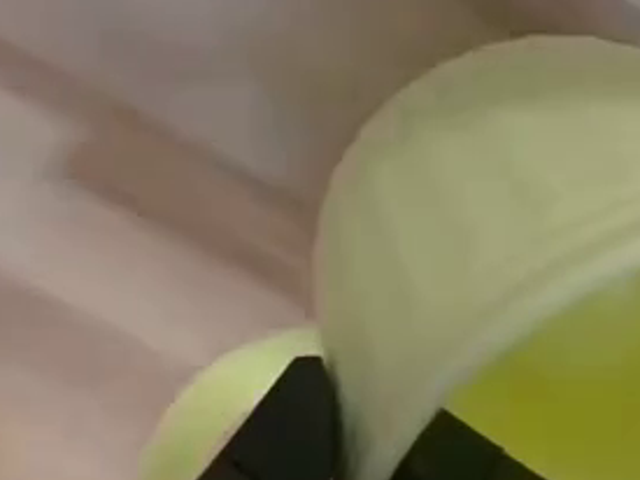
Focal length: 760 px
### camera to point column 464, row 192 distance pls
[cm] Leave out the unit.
10.7

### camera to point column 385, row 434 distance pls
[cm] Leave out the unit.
8.1

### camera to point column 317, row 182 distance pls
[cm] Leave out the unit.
18.2

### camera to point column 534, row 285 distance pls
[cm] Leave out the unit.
7.9

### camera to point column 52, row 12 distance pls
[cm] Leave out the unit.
16.8

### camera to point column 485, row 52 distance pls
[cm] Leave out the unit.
16.4

